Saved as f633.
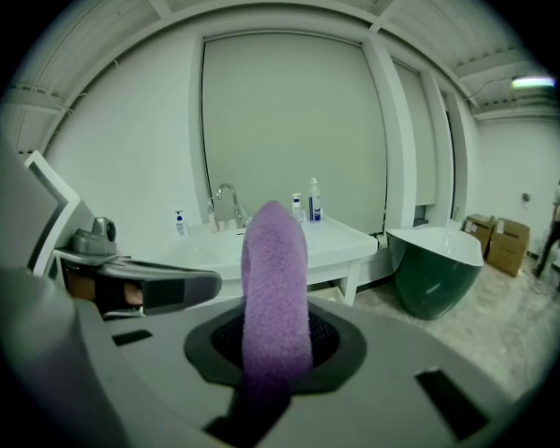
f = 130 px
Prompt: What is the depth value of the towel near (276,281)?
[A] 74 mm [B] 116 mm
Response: A

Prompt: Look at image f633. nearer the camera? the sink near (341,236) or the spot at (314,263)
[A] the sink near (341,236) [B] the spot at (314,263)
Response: B

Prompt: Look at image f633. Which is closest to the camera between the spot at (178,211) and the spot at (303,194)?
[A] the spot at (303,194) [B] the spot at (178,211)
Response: B

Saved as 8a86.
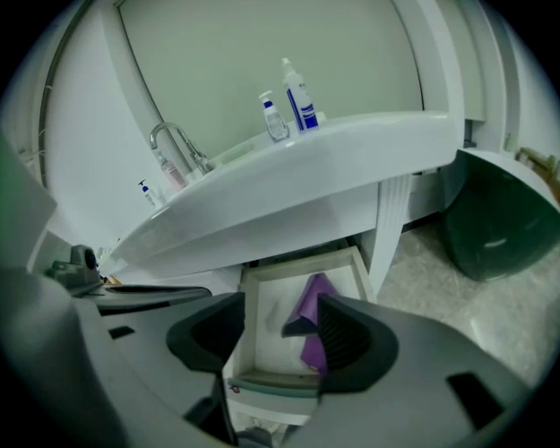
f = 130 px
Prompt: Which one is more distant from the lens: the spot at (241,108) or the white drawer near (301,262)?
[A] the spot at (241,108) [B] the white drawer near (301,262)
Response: A

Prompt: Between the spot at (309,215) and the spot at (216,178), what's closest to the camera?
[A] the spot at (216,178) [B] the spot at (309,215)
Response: A

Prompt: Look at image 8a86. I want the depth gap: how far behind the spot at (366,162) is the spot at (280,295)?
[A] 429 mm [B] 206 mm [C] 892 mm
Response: B

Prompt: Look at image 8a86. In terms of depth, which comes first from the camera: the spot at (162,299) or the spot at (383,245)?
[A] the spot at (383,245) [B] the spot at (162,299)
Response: B

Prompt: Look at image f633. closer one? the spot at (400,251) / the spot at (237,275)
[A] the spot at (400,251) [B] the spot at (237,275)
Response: B

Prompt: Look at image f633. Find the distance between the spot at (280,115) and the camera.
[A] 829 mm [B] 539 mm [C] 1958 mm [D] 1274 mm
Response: A

